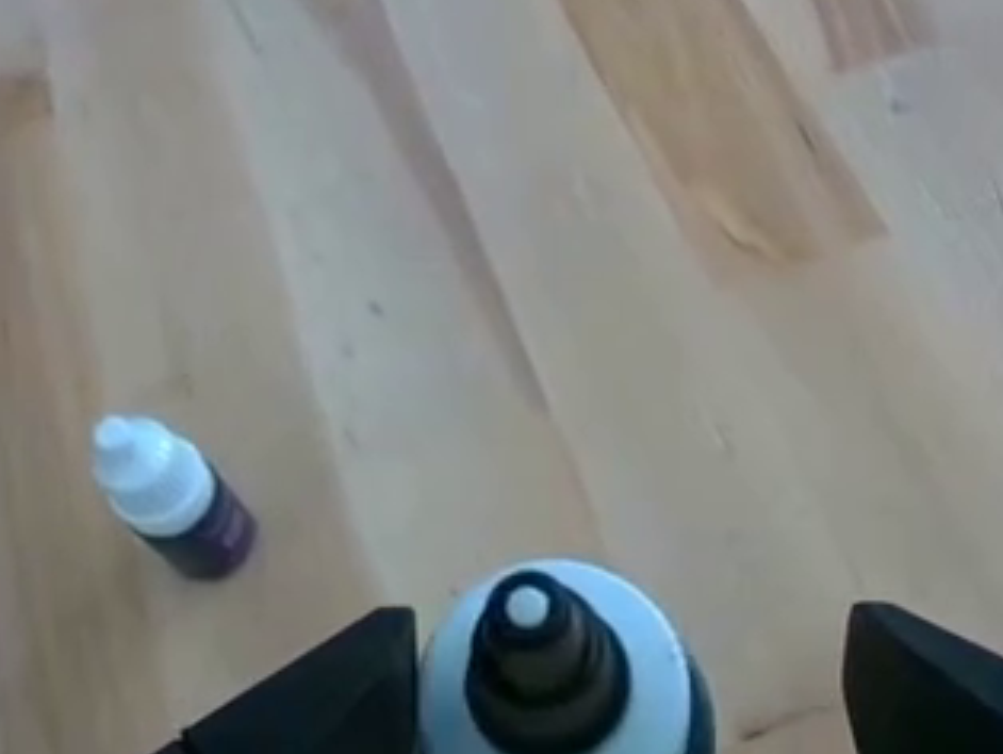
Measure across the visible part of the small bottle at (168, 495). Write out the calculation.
True size ≈ 1.7 cm
Endpoints: (134, 530), (204, 460)
Apparent size = √((204 - 134)² + (530 - 460)²) = 99 px
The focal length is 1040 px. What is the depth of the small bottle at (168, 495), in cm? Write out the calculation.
Depth = focal length × true size / apparent size = 1040 × 1.7 / 99 = 17.9 cm
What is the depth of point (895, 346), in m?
0.22
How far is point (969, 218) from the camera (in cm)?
23.3
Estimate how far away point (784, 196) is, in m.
0.24
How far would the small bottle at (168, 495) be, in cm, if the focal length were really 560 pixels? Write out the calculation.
Depth = focal length × true size / apparent size = 560 × 1.7 / 99 = 9.6 cm
